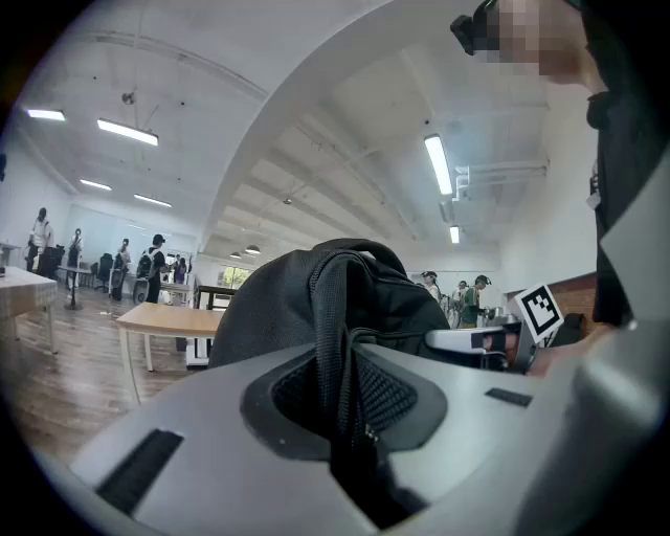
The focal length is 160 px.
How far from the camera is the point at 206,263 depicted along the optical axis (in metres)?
6.312

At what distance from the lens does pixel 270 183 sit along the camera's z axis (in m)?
3.919

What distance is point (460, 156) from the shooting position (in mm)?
1737

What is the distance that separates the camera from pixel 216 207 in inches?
79.17

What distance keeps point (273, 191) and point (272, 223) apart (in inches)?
87.82

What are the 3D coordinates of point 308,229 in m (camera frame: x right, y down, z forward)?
(-1.315, -1.673, 6.962)

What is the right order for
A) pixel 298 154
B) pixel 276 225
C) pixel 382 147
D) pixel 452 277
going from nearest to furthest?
pixel 382 147, pixel 298 154, pixel 452 277, pixel 276 225

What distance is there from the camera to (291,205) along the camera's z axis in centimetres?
489.7

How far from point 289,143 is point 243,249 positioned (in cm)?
654.3

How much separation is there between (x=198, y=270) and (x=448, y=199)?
30.288 feet

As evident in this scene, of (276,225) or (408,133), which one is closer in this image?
(408,133)

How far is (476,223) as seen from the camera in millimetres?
3321

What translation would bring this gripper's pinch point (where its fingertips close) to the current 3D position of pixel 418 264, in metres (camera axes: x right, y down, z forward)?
(3.064, -0.148, 5.544)

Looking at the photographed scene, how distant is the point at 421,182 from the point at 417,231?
2.528 meters

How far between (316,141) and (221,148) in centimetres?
211.9

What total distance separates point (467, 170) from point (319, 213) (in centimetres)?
463.7

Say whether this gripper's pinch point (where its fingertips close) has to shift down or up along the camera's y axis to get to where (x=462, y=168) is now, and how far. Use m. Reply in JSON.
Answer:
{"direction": "up", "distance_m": 1.319}

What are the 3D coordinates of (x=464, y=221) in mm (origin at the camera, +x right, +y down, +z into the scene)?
(3316, -1192, 3418)

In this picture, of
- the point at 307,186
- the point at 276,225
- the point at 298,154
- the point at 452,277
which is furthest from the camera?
the point at 276,225

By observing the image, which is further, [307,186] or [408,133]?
[307,186]

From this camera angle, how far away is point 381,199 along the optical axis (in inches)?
136.68

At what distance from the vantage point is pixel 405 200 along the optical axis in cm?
363.0

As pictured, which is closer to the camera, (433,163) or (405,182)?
(433,163)

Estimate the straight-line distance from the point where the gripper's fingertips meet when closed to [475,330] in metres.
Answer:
0.169

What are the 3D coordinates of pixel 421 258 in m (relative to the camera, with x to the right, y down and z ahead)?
(3.175, -0.333, 5.591)

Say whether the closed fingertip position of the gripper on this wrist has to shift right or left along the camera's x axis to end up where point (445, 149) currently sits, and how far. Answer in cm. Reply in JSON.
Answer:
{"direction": "right", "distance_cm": 158.6}

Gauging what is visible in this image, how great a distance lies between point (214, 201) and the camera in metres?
1.821
